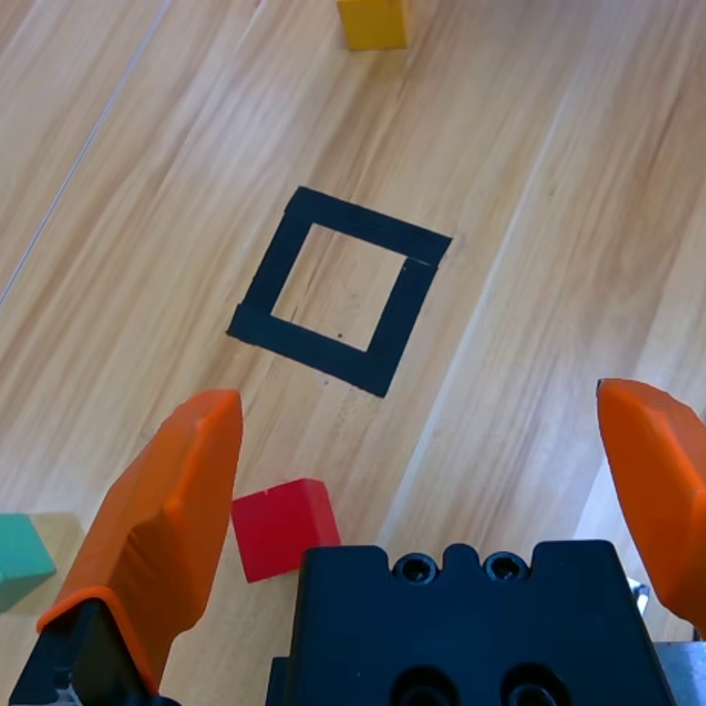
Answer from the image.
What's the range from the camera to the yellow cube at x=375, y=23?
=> 367 millimetres
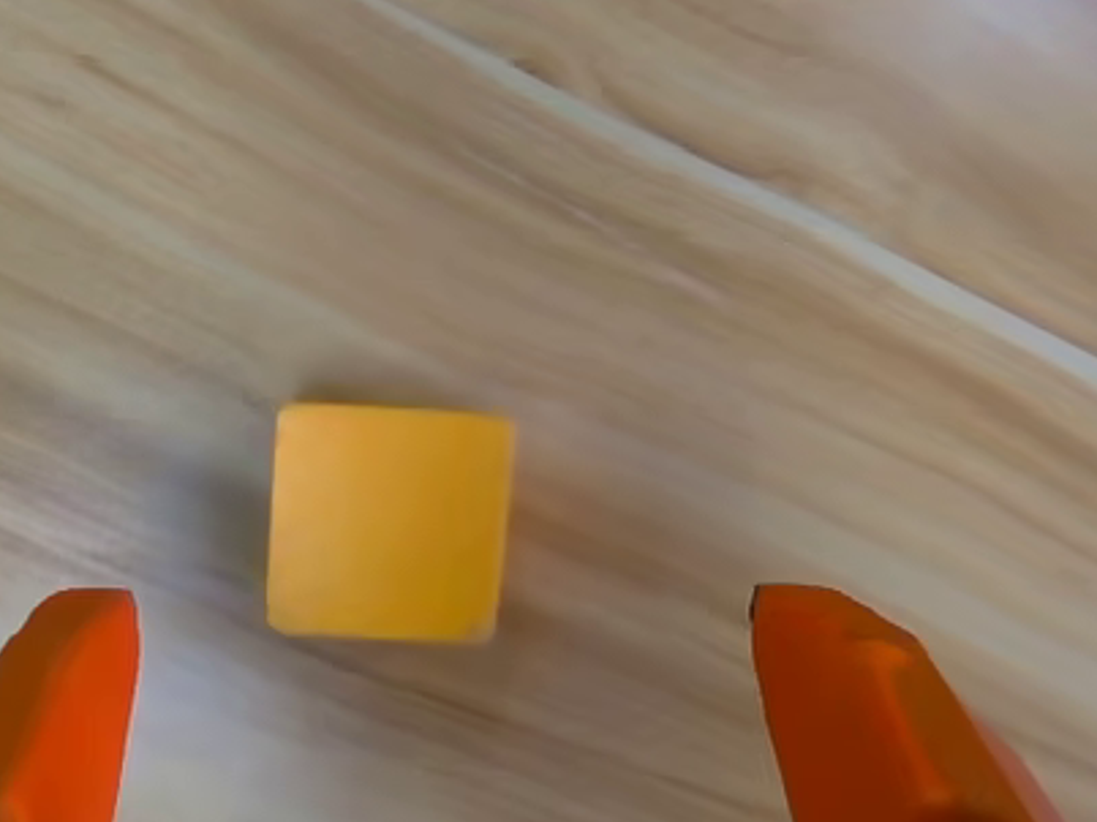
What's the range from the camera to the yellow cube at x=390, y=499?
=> 185 millimetres
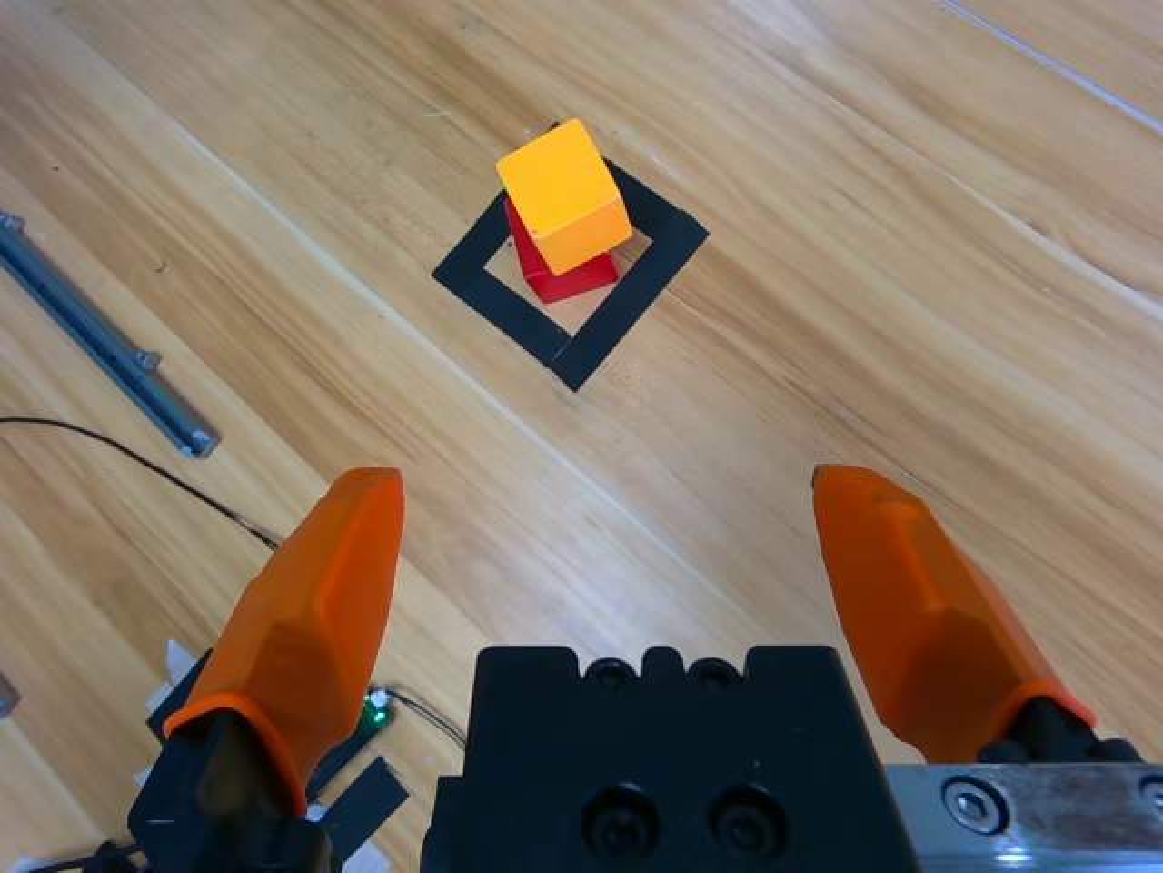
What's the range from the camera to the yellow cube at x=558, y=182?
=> 279 millimetres
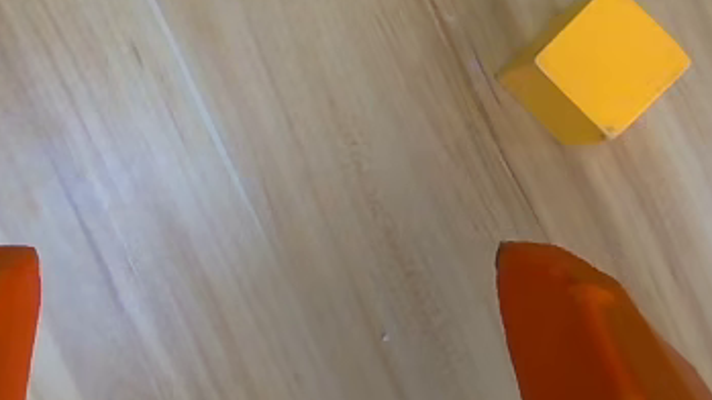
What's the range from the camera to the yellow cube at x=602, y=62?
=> 265 millimetres
